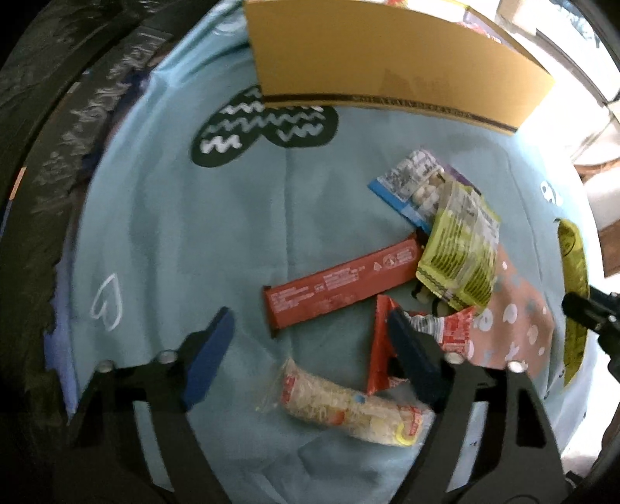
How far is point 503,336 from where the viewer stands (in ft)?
0.460

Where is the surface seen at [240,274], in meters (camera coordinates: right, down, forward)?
(-0.049, 0.019, 0.165)

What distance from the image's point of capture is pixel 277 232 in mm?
174

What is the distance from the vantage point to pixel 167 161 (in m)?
0.202

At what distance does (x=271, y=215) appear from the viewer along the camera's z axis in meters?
0.178

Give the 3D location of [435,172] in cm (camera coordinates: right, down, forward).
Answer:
(10.4, -6.2, 17.2)

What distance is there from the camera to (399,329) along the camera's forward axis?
99 millimetres

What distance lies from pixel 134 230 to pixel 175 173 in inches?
2.65

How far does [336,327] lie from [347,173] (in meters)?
0.119

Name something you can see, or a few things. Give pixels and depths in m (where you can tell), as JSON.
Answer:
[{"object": "blue-white packet", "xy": [415, 186], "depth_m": 0.170}, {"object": "red packet", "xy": [384, 359], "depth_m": 0.131}, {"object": "orange-red bar", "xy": [341, 285], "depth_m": 0.147}, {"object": "yellow-green bag", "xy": [461, 252], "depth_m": 0.138}, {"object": "clear rice-cracker pack", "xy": [353, 407]}]

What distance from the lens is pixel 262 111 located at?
215 mm

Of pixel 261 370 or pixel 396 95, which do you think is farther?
pixel 396 95

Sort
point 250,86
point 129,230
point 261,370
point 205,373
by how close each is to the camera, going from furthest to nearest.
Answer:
point 250,86 > point 129,230 > point 261,370 > point 205,373

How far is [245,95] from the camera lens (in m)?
0.225

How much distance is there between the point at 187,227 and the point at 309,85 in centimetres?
16.9

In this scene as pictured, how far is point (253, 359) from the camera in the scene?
145 mm

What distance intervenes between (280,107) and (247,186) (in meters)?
0.099

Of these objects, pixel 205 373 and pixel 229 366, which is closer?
pixel 205 373
